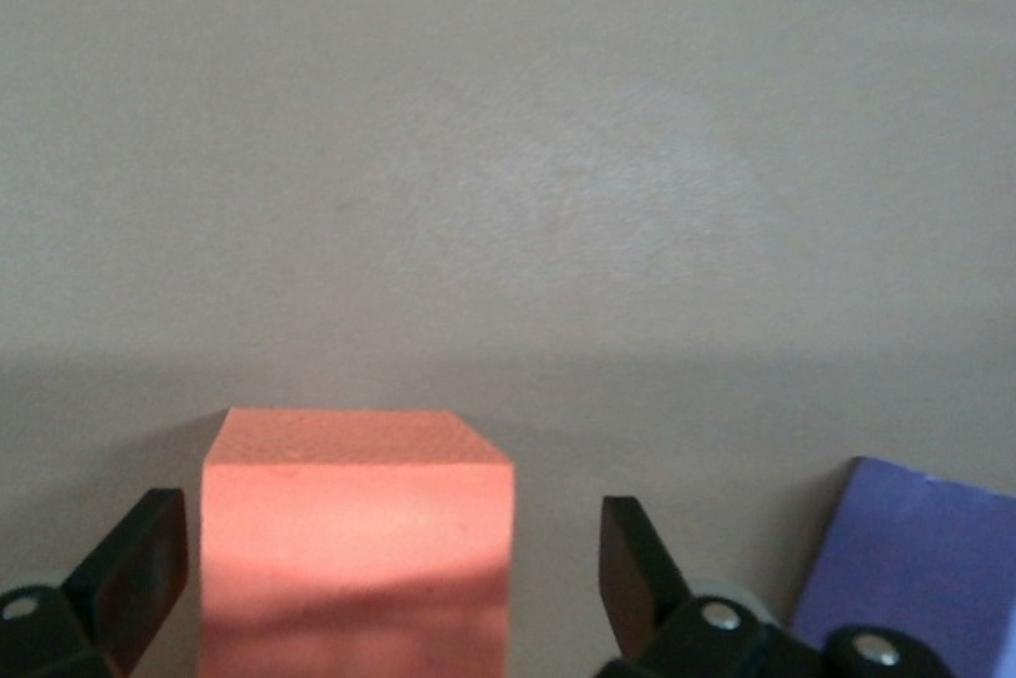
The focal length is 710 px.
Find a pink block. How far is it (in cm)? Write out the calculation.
Position in the image: (357, 525)
Endpoints: (202, 551), (508, 554)
Size in pixels = √((508 - 202)² + (554 - 551)²) = 306 px
Actual size ≈ 5.1 cm
Depth = focal length · actual size / size in pixels = 710 · 5.1 / 306 = 11.8 cm
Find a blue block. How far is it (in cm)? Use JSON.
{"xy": [916, 558], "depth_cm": 18.6}
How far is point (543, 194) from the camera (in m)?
0.199
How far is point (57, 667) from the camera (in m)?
0.083
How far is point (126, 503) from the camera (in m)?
0.176
